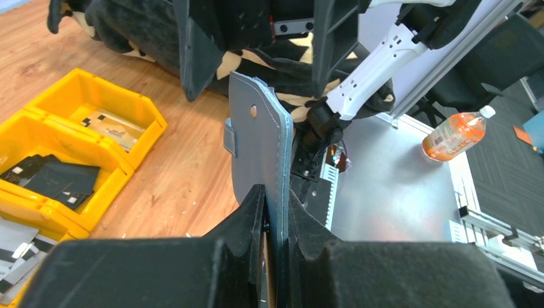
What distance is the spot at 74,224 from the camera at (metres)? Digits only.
0.384
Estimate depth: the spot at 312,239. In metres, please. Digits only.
0.080
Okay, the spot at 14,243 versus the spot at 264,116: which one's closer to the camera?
spot at 264,116
